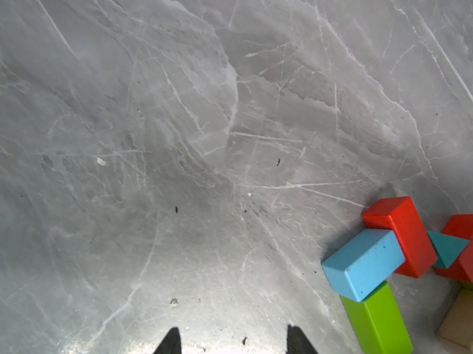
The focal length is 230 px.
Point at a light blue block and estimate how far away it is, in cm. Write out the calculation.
Location: (363, 263)
Edge pixels: (333, 289), (397, 238)
Size in the image = sqrt((397 - 333)^2 + (289 - 238)^2) = 82 px
Real size: about 6.4 cm
Distance from the camera = focal length * real size / size in the image = 230 * 6.4 / 82 = 18.0 cm
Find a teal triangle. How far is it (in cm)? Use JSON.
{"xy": [446, 250], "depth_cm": 20.4}
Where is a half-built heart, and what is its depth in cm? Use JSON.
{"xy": [413, 247], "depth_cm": 19.3}
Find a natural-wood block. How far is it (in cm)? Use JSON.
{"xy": [471, 322], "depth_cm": 22.3}
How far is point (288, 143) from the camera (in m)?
0.196
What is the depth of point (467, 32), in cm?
27.2
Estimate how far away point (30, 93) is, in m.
0.146
